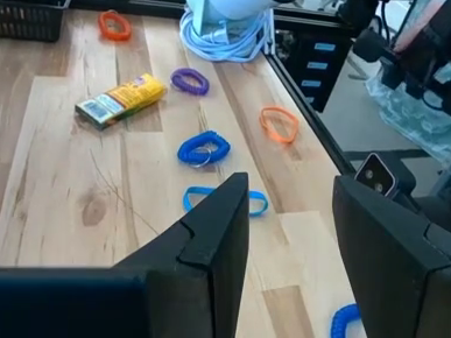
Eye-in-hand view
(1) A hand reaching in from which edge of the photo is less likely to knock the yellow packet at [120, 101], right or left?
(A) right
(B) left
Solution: A
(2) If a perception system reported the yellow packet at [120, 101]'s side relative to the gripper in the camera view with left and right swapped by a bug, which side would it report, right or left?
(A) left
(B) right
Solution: B
